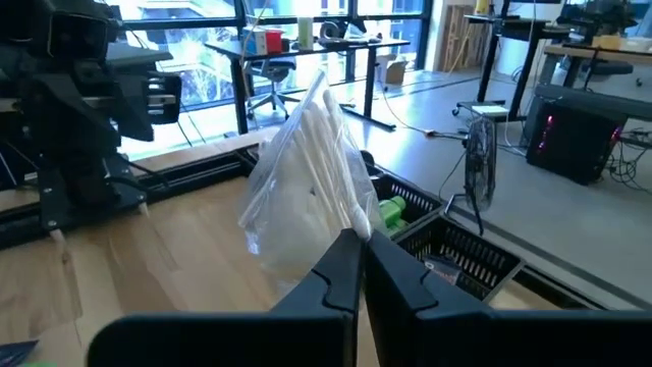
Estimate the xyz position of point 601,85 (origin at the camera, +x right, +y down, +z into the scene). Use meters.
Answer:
(2.733, -0.999, 3.340)

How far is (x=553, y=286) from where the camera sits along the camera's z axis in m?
0.365

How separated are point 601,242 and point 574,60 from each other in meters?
1.696

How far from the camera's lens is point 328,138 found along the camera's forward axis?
128 mm

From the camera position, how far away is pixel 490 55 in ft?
10.837

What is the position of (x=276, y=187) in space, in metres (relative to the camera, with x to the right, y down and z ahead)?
(-0.024, 0.002, 0.141)

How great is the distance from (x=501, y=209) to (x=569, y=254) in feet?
1.419

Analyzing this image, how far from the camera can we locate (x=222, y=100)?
346.8 cm

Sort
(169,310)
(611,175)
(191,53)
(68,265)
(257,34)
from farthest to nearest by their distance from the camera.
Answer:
(191,53) → (611,175) → (257,34) → (68,265) → (169,310)

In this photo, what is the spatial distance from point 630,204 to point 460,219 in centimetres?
118.4

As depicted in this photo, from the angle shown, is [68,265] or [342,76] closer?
[68,265]

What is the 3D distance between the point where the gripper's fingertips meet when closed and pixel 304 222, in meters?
0.029

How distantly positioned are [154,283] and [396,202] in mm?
315

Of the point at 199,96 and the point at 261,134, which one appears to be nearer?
the point at 261,134

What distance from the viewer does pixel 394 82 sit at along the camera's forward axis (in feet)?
15.015

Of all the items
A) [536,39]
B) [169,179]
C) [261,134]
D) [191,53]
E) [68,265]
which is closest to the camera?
[68,265]

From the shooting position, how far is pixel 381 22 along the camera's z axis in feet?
15.076

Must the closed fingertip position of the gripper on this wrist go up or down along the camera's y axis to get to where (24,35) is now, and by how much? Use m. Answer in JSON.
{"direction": "up", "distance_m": 0.156}

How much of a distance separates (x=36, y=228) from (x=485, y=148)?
1.786m

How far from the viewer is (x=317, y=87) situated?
0.455ft

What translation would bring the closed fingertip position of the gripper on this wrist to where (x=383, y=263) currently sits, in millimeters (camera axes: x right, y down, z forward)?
(2, 1, -30)

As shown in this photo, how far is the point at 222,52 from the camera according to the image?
2.263 metres

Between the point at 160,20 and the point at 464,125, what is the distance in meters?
2.978

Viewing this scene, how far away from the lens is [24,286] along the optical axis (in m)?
0.371

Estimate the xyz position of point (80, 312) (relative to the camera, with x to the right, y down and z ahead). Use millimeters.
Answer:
(-264, 135, 344)

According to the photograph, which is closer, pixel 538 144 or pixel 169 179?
pixel 169 179

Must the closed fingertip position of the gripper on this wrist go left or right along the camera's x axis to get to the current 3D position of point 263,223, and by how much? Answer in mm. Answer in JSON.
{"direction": "left", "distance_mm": 41}
